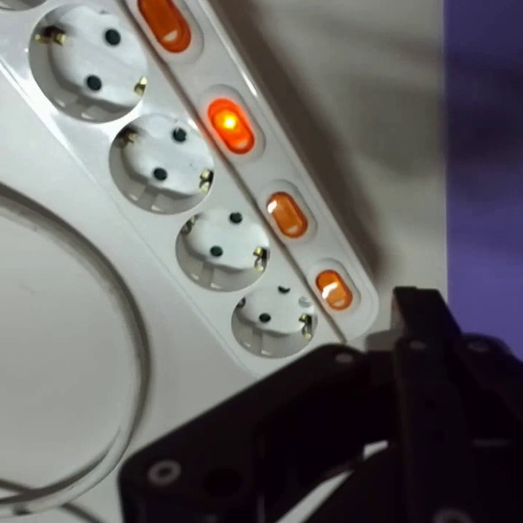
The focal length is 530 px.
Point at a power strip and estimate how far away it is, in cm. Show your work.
Location: (125, 70)
Edge pixels: (114, 202), (258, 88)
Size in pixels = √((258 − 114)² + (202 − 88)²) = 184 px
Physical size ≈ 7.3 cm
Depth = focal length × physical size / size in pixels = 530 × 7.3 / 184 = 21.0 cm
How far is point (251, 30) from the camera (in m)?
0.22
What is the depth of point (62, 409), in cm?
30.1
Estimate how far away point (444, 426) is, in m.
0.09
